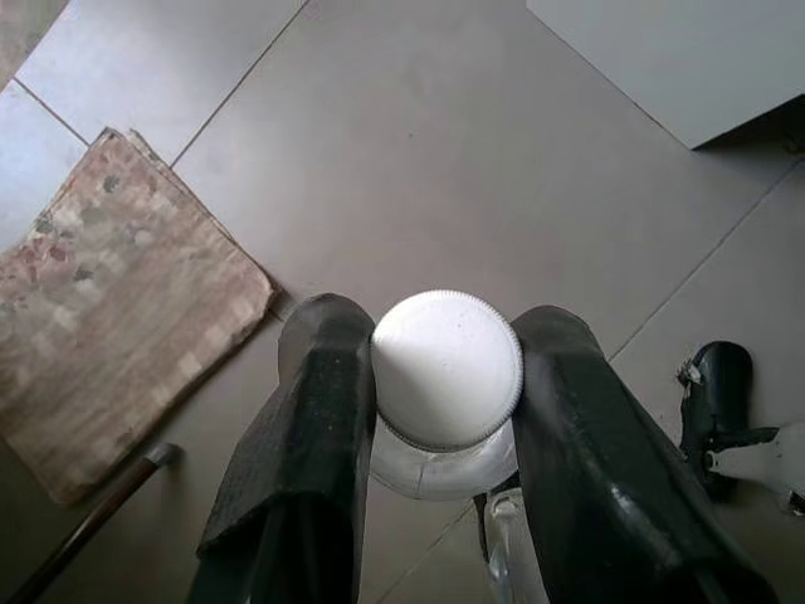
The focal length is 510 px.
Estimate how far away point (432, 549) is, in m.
0.66
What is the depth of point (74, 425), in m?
0.68
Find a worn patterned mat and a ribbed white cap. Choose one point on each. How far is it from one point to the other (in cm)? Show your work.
Worn patterned mat: pixel (113, 315), depth: about 67.8 cm
Ribbed white cap: pixel (445, 366), depth: about 8.4 cm
Offset across the image: about 39.8 cm
Depth offset = 67.8 - 8.4 = 59.4 cm
Straight-line distance = sqrt(offset across the image^2 + depth offset^2) = sqrt(39.8^2 + 59.4^2) = 71.5 cm
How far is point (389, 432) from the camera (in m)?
0.10
